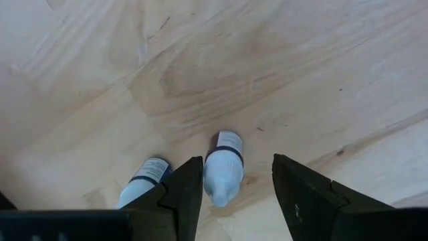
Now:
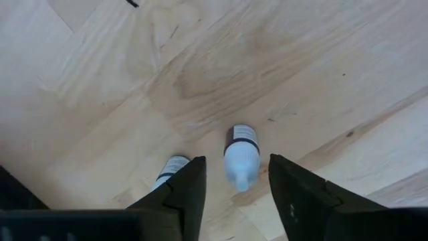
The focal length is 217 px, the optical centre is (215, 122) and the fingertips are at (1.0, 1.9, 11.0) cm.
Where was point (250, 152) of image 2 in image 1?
[233, 162]
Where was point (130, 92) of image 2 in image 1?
[111, 83]
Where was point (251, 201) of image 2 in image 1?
[230, 213]
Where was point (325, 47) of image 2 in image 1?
[324, 58]
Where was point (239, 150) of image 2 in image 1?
[222, 159]
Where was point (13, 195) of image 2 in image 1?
out of view
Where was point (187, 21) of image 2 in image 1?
[180, 13]
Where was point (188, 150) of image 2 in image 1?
[168, 153]
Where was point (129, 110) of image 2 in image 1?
[108, 103]
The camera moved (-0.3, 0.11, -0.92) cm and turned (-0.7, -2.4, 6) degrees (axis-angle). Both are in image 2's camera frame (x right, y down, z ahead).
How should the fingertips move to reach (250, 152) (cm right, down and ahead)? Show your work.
In image 1: (233, 162)
Lens distortion: small
Corrected for the turn = (233, 162) rotated by (0.7, 2.4, -6) degrees = (246, 157)
Disparity in y = 157 − 152 = 5 px, too small to triangulate
Depth by eye ≈ 10.1 cm
Right of the camera = (x − centre x) × depth ÷ focal length = (250 − 215) × 10.1 ÷ 217 = 1.6 cm
Down from the camera = (y − centre y) × depth ÷ focal length = (152 − 122) × 10.1 ÷ 217 = 1.4 cm
Offset = (right, down, depth) − fingertips = (1.6, 1.4, 10.1) − (1.0, 1.9, 11.0) = (0.6, -0.5, -0.9) cm
Between the fingers? yes
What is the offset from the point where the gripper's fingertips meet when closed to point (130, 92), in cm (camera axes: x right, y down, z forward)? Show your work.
In image 1: (111, 83)
Lens distortion: small, but the point shifts too little to triangulate reliably
Depth by eye ≈ 13.0 cm
Right of the camera = (x − centre x) × depth ÷ focal length = (130 − 215) × 13.0 ÷ 217 = -5.1 cm
Down from the camera = (y − centre y) × depth ÷ focal length = (92 − 122) × 13.0 ÷ 217 = -1.8 cm
Offset = (right, down, depth) − fingertips = (-5.1, -1.8, 13.0) − (1.0, 1.9, 11.0) = (-6.1, -3.7, 2.0) cm
Between the fingers? no
